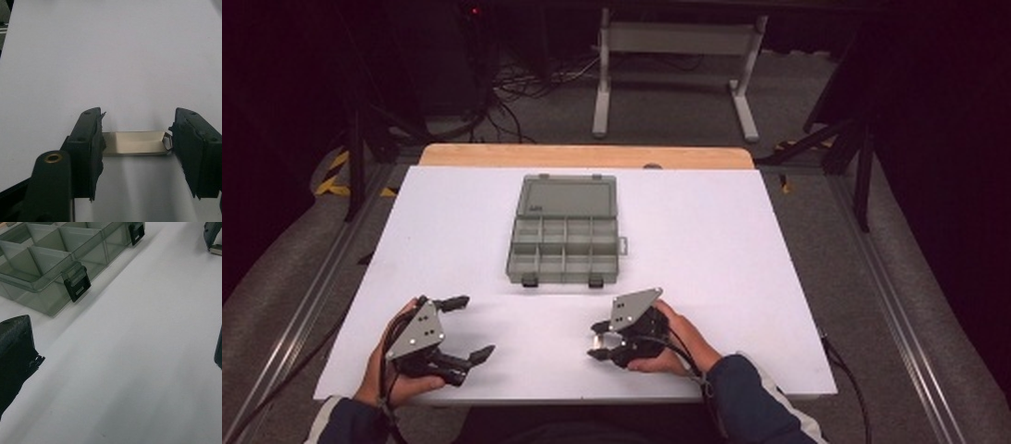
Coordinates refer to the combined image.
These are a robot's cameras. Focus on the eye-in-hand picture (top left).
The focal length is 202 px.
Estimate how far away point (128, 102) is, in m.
0.126
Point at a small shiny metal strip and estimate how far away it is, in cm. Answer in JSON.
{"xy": [135, 142], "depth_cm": 9.2}
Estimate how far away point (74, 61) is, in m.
0.142
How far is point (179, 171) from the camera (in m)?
0.102
